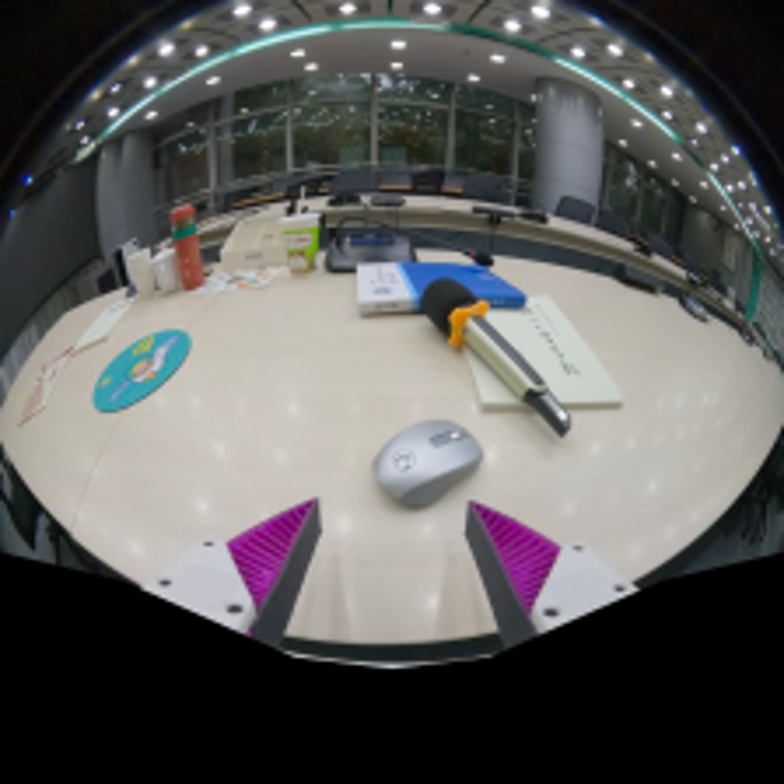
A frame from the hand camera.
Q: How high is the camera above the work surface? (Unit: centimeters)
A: Approximately 22.9 cm
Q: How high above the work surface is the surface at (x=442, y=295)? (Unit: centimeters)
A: Approximately 6.7 cm
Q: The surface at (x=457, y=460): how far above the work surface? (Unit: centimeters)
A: Approximately 2.6 cm
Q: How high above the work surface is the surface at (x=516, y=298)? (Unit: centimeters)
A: Approximately 3.2 cm
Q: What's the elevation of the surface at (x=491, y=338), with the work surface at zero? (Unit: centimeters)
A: Approximately 4.9 cm
